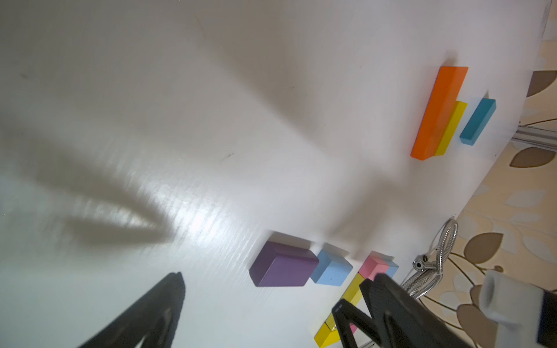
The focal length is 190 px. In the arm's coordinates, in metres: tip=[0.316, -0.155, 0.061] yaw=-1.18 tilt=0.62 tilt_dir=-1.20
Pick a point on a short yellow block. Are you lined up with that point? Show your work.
Short yellow block: at (461, 105)
Going straight down, the gripper lands at: (237, 226)
Error right in the picture ≈ 0.267 m
Error up in the picture ≈ 0.050 m
Picture right, in the arm's axes = (cos(yaw), sin(yaw)) = (cos(-1.18), sin(-1.18)) = (0.381, -0.925)
Picture up, in the arm's axes = (-sin(yaw), cos(yaw)) = (0.925, 0.381)
Move = error right · picture right + error up · picture up = 0.267 · (0.381, -0.925) + 0.050 · (0.925, 0.381) = (0.148, -0.228) m
Goal = tip + move = (0.316, -0.155) + (0.148, -0.228) = (0.464, -0.383) m
Distance to move = √(0.148² + (-0.228)²) = 0.272 m
Lined up (within 0.02 m)? 0.272 ≥ 0.02, so no
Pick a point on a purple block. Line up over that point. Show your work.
Purple block: at (283, 266)
Going straight down, the gripper lands at: (237, 226)
Error right in the picture ≈ 0.028 m
Error up in the picture ≈ -0.041 m
Picture right, in the arm's axes = (cos(yaw), sin(yaw)) = (cos(-1.18), sin(-1.18)) = (0.381, -0.925)
Picture up, in the arm's axes = (-sin(yaw), cos(yaw)) = (0.925, 0.381)
Move = error right · picture right + error up · picture up = 0.028 · (0.381, -0.925) + (-0.041) · (0.925, 0.381) = (-0.027, -0.042) m
Goal = tip + move = (0.316, -0.155) + (-0.027, -0.042) = (0.289, -0.197) m
Distance to move = √((-0.027)² + (-0.042)²) = 0.050 m
Lined up already (within 0.02 m)? 0.050 ≥ 0.02, so no
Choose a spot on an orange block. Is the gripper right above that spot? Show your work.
Orange block: at (451, 75)
Going straight down, the gripper lands at: (237, 226)
Error right in the picture ≈ 0.218 m
Error up in the picture ≈ 0.080 m
Picture right, in the arm's axes = (cos(yaw), sin(yaw)) = (cos(-1.18), sin(-1.18)) = (0.381, -0.925)
Picture up, in the arm's axes = (-sin(yaw), cos(yaw)) = (0.925, 0.381)
Move = error right · picture right + error up · picture up = 0.218 · (0.381, -0.925) + 0.080 · (0.925, 0.381) = (0.157, -0.171) m
Goal = tip + move = (0.316, -0.155) + (0.157, -0.171) = (0.473, -0.326) m
Distance to move = √(0.157² + (-0.171)²) = 0.232 m
Lined up (within 0.02 m)? 0.232 ≥ 0.02, so no
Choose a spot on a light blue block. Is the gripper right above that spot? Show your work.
Light blue block: at (484, 111)
Going straight down, the gripper lands at: (237, 226)
Error right in the picture ≈ 0.380 m
Error up in the picture ≈ 0.032 m
Picture right, in the arm's axes = (cos(yaw), sin(yaw)) = (cos(-1.18), sin(-1.18)) = (0.381, -0.925)
Picture up, in the arm's axes = (-sin(yaw), cos(yaw)) = (0.925, 0.381)
Move = error right · picture right + error up · picture up = 0.380 · (0.381, -0.925) + 0.032 · (0.925, 0.381) = (0.174, -0.339) m
Goal = tip + move = (0.316, -0.155) + (0.174, -0.339) = (0.490, -0.494) m
Distance to move = √(0.174² + (-0.339)²) = 0.381 m
Lined up (within 0.02 m)? 0.381 ≥ 0.02, so no
